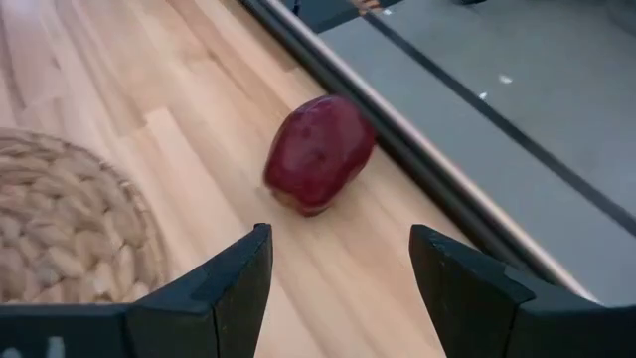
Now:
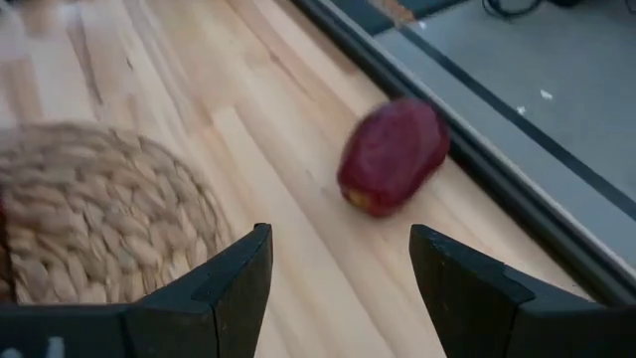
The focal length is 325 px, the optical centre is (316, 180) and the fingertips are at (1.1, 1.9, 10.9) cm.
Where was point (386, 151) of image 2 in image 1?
[309, 149]
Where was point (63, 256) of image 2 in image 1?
out of view
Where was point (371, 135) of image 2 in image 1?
[294, 134]
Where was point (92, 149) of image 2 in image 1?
[10, 157]
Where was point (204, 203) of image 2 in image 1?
[132, 209]
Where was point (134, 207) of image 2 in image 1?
[56, 217]
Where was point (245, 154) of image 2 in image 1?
[179, 156]
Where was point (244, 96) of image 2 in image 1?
[179, 97]
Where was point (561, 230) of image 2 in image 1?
[481, 220]
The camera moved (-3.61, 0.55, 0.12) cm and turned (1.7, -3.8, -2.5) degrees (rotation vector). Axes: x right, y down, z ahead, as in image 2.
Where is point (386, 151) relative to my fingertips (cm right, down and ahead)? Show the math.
Match in image 1: (309, 149)
Lens distortion: small
With the camera's turn undone = (309, 149) rotated by (-1.7, 3.8, 2.5) degrees = (332, 159)
Shift in x = 332 - 386 = -54 px
Pixels from centre = 332 - 316 = 16 px
Depth = (focal length · move right - pixels from centre · move ahead) / shift = (325 · (-3.61) - 16 · 0.12) / (-54) = (-1173.25 - 1.92) / (-54) = -1175.17 / (-54) = 21.8 cm
Right of the camera = (x - centre x) · depth / focal length = (386 - 316) · 21.8 / 325 = 4.7 cm
Down from the camera = (y - centre y) · depth / focal length = (151 - 180) · 21.8 / 325 = -1.9 cm
Offset = (right, down, depth) - fingertips = (4.7, -1.9, 21.8) - (1.1, 1.9, 10.9) = (3.6, -3.8, 10.9) cm
Between the fingers? no
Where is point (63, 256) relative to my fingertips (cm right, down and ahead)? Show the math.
Match in image 1: out of view, so can't triangulate
Depth ≈ 22.0 cm
Right of the camera ≈ -17.4 cm
Down from the camera ≈ 5.2 cm
Offset = (right, down, depth) - fingertips = (-17.4, 5.2, 22.0) - (1.1, 1.9, 10.9) = (-18.5, 3.3, 11.1) cm
Between the fingers? no
